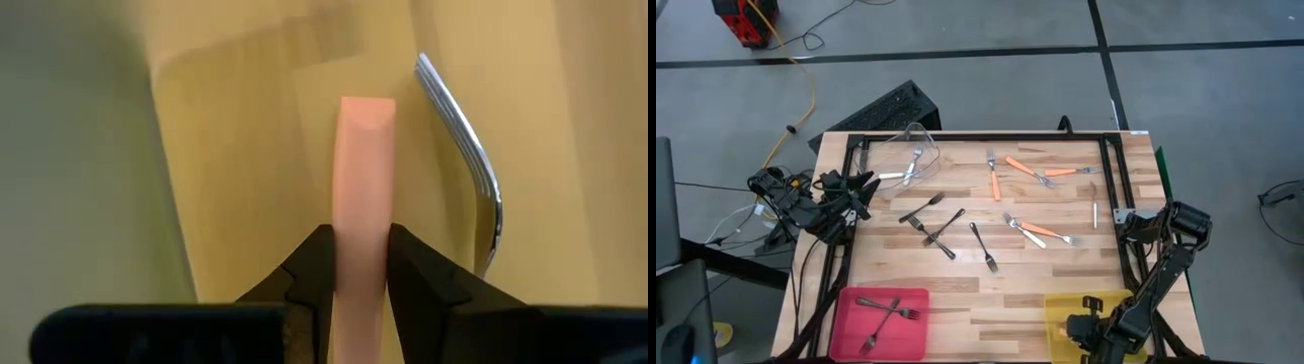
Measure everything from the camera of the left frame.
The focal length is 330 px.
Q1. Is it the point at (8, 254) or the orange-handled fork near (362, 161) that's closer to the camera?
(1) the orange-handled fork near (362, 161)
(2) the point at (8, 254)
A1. (1) the orange-handled fork near (362, 161)

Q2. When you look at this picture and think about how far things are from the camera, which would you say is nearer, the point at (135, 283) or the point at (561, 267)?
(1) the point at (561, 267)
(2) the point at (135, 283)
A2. (1) the point at (561, 267)

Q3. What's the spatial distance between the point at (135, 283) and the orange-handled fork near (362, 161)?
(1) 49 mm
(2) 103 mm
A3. (2) 103 mm

